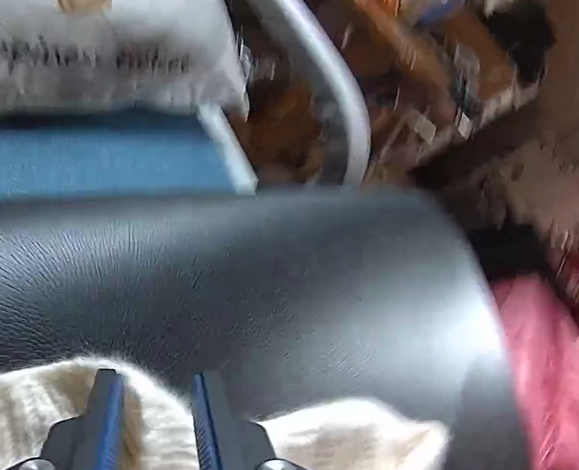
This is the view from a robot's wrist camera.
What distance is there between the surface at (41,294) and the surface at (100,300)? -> 24 millimeters
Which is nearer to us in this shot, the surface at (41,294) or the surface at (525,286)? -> the surface at (41,294)
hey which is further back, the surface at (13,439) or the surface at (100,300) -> the surface at (100,300)
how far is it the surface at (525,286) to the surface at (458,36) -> 1038 millimeters
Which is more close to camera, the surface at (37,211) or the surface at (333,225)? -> the surface at (37,211)
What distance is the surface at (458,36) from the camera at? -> 1742 millimeters
